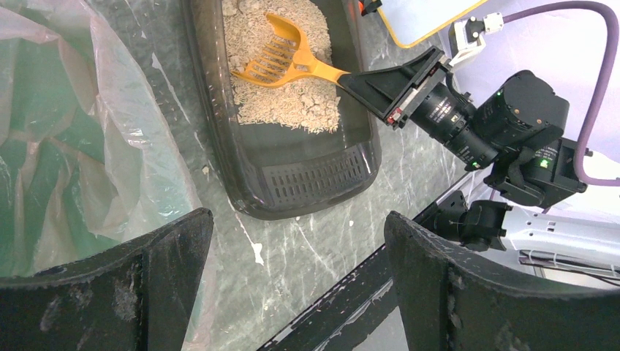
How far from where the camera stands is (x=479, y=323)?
0.067 metres

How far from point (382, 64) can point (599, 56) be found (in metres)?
0.388

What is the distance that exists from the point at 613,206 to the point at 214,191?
0.486 meters

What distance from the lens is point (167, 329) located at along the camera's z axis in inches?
4.08

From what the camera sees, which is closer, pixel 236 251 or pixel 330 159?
pixel 236 251

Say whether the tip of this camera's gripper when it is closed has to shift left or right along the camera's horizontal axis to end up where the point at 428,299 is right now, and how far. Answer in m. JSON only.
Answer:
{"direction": "right", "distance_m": 0.042}

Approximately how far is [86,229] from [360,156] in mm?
355

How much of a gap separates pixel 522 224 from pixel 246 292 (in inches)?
17.83

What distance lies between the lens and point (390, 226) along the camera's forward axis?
0.138 m

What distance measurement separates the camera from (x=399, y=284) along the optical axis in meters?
0.124

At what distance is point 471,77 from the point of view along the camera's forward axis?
76.2cm

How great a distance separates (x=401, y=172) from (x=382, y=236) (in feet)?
0.438

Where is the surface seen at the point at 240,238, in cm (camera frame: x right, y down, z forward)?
(-9.9, 8.7, 45.4)

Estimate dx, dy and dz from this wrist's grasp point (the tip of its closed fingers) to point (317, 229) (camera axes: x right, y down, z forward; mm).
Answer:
(20, 68, 372)

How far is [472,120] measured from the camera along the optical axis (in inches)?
14.05

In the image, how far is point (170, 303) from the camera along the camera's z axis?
0.347 feet

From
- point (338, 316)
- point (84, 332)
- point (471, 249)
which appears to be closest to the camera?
point (84, 332)

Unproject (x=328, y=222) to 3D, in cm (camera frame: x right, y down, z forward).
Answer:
(3.3, 7.6, 53.3)

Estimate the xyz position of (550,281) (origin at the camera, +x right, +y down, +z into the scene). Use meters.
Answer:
(0.053, 0.023, 0.069)

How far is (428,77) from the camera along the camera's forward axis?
0.371m

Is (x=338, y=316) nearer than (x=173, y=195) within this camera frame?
No

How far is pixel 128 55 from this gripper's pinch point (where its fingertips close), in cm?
12.0

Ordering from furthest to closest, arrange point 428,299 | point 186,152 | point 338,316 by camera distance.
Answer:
point 338,316, point 186,152, point 428,299

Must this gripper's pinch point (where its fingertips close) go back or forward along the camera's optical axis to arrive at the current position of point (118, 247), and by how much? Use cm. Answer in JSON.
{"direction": "back", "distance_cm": 5.2}

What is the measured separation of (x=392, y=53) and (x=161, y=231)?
633 millimetres

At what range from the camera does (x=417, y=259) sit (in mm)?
104

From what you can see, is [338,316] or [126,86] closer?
[126,86]
